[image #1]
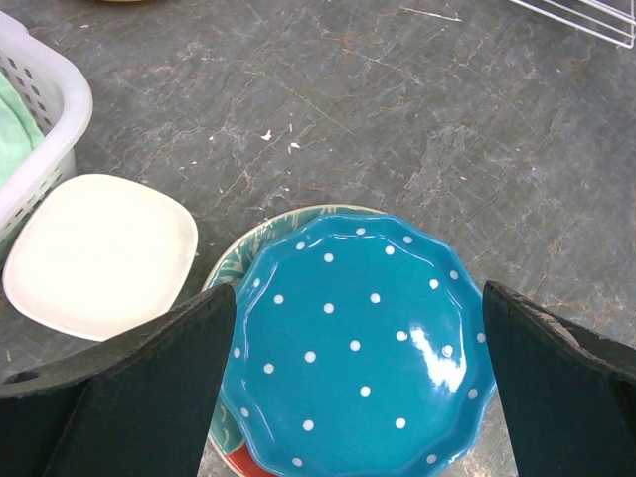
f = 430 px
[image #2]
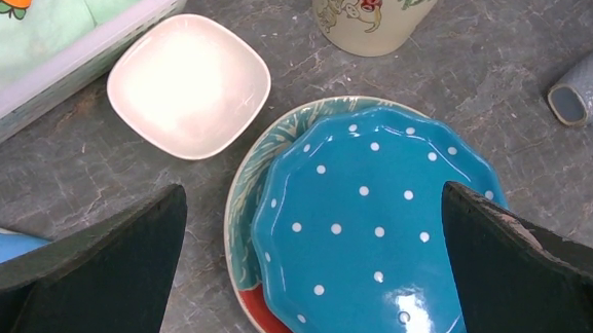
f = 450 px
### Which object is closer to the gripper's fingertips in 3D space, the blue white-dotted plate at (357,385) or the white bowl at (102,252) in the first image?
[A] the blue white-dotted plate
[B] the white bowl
A

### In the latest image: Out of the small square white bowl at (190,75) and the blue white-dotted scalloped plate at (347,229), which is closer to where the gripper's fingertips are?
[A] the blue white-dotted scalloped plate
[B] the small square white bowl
A

